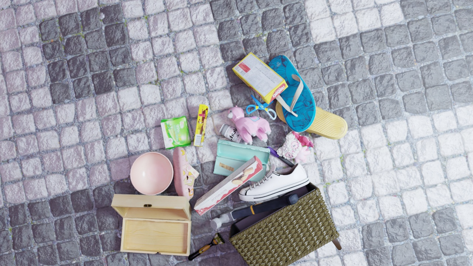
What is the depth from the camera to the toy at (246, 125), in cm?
118.6
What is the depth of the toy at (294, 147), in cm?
116.9
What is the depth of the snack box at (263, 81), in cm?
116.8
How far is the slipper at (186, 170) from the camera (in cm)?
119.9
